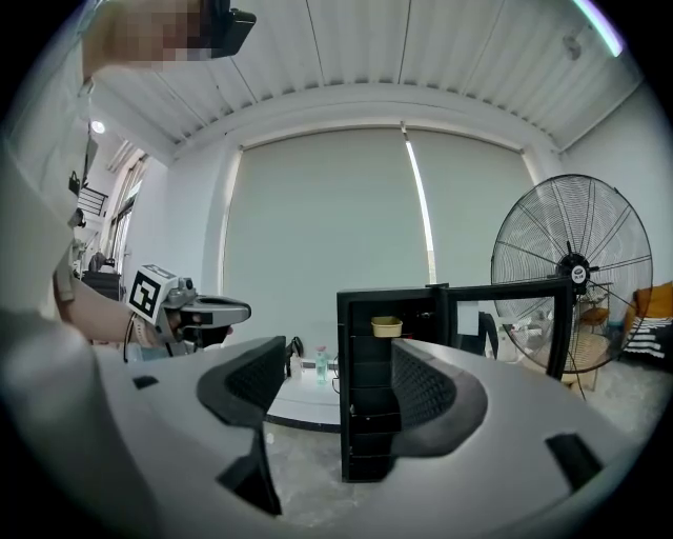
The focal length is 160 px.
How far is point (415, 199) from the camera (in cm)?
116.2
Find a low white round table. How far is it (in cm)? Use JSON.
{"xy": [307, 398], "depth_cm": 89.6}
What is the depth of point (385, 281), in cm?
112.5
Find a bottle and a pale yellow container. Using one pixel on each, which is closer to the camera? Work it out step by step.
Bottle: at (321, 365), depth ≈ 96.3 cm
Pale yellow container: at (385, 326), depth ≈ 54.9 cm
Compare the depths: 54.9 < 96.3
Closer to the camera: pale yellow container
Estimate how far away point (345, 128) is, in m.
1.300
